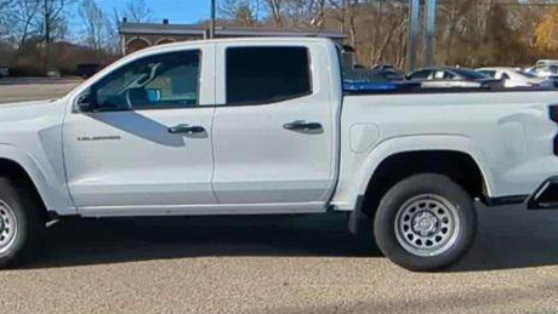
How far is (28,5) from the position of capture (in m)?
61.5

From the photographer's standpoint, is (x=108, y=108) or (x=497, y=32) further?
(x=497, y=32)

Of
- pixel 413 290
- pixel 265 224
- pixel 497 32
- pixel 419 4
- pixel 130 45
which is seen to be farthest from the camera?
pixel 497 32

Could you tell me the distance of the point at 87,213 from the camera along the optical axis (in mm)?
4600

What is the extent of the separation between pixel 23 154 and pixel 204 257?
1729 millimetres

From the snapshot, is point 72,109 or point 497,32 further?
point 497,32

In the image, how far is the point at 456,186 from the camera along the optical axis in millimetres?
4661

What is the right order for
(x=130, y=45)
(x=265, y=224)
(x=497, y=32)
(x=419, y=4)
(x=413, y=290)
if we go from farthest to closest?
1. (x=497, y=32)
2. (x=130, y=45)
3. (x=419, y=4)
4. (x=265, y=224)
5. (x=413, y=290)

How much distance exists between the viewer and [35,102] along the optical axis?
475 centimetres

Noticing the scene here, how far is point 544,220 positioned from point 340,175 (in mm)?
2946

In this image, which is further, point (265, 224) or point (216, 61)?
point (265, 224)

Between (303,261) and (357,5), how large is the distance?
184 feet

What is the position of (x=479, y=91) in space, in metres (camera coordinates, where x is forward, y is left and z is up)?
(4.71, -1.65, 0.54)

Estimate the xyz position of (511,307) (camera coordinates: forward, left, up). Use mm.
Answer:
(4004, -1615, -1049)

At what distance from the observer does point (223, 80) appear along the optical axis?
452cm

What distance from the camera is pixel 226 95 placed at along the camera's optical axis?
4.50m

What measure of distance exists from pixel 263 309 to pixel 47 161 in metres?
2.09

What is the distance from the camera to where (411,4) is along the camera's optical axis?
25005mm

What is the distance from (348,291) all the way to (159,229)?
229 cm

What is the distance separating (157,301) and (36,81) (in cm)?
4832

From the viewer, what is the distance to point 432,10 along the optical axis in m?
25.9

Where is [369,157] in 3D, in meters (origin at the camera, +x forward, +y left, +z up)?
(4.50, -0.72, 0.00)

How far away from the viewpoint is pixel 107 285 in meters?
4.26
